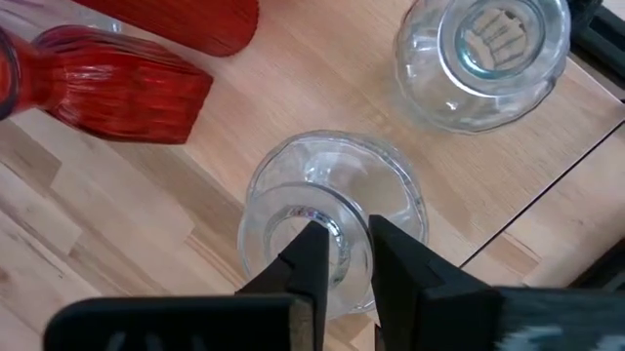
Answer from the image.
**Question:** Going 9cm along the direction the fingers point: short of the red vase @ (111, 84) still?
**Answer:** No

